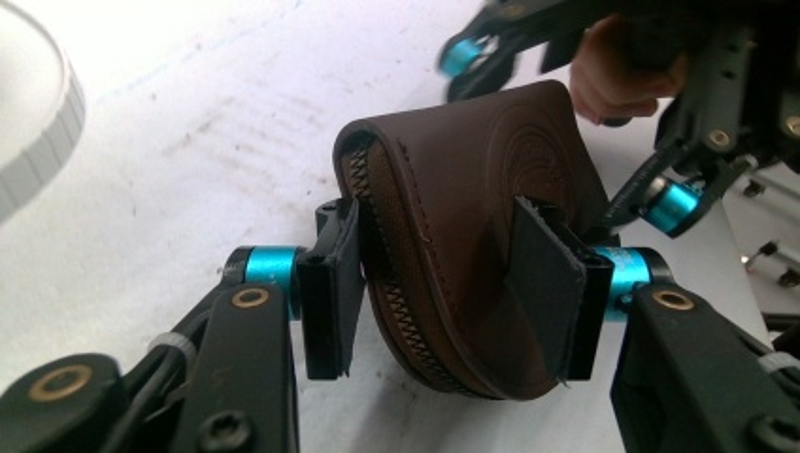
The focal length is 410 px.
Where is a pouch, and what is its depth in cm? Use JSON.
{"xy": [436, 165], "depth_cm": 9.6}
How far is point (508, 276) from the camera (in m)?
0.10
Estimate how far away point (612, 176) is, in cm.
24.1
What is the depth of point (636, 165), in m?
0.26
